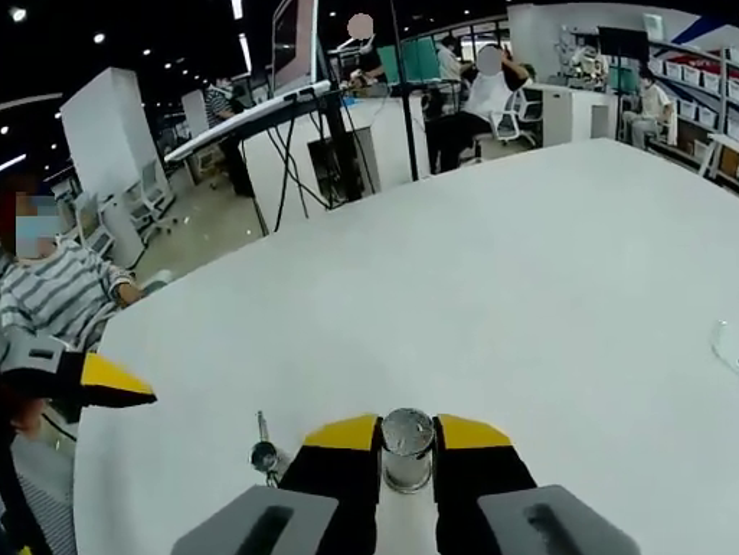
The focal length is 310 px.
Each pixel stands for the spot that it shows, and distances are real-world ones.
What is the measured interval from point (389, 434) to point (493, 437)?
38 millimetres

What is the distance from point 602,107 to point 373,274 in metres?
3.779

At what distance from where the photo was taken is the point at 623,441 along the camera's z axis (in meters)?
0.112

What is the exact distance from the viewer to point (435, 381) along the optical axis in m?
0.185

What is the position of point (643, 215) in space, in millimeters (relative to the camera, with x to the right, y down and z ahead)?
(371, -88, 283)

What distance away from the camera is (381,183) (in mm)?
1924

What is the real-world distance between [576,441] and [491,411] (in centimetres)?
5.8

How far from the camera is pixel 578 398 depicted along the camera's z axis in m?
0.146

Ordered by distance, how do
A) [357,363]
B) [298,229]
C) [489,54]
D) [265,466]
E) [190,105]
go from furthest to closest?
[190,105] → [489,54] → [298,229] → [357,363] → [265,466]

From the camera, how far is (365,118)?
1693 mm

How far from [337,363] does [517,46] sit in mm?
5948

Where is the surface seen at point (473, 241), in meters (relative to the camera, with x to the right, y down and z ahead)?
(0.107, -0.038, 0.301)

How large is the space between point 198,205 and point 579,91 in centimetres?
467.0

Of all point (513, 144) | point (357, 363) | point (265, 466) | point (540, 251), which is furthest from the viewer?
point (513, 144)

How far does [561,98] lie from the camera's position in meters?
2.217

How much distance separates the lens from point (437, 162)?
2.081m

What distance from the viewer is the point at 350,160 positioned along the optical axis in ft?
2.151

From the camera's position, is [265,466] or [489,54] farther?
[489,54]

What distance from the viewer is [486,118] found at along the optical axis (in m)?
1.924

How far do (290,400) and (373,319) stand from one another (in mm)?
91

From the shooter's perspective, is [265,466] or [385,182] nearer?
[265,466]

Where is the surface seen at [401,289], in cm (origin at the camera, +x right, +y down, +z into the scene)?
(2.8, 1.0, 26.5)

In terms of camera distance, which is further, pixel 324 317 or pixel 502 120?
pixel 502 120
